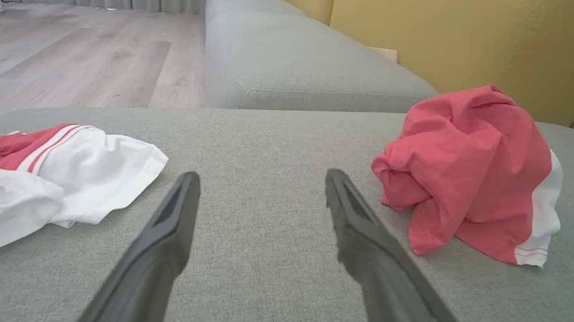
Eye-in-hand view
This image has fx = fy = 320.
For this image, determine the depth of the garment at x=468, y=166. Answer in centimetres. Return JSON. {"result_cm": 23.0}
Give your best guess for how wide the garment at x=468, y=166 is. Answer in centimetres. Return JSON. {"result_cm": 16.2}
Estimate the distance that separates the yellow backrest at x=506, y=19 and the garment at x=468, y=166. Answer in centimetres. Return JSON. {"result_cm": 67.2}
